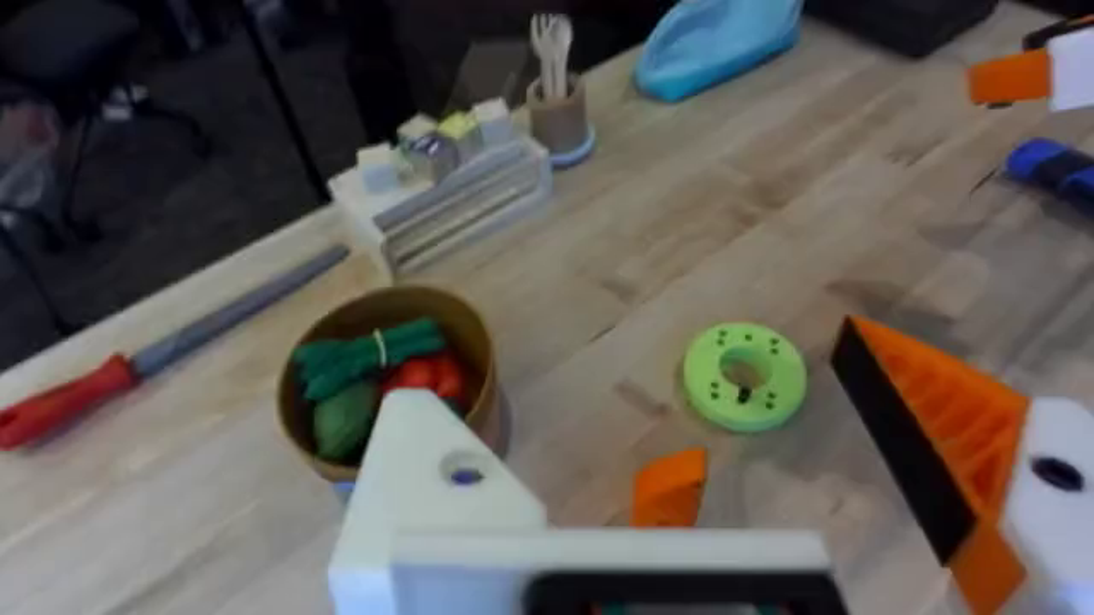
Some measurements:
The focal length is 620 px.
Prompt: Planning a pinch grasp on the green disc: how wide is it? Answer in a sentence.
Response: It measures about 8.7 centimetres.

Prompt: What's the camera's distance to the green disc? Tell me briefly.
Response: Roughly 48.2 centimetres from the viewpoint.

